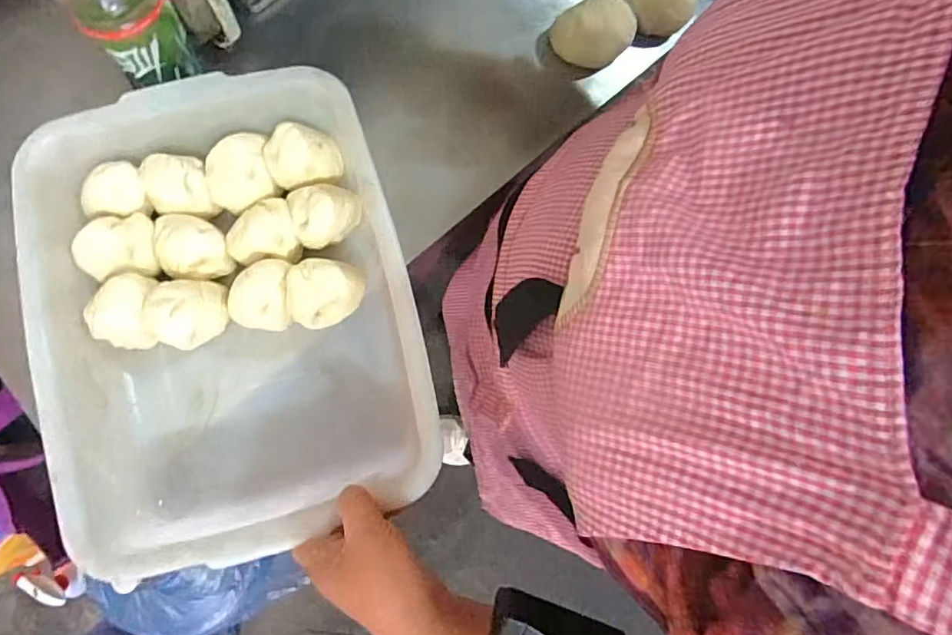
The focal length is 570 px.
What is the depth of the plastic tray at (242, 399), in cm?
46.9
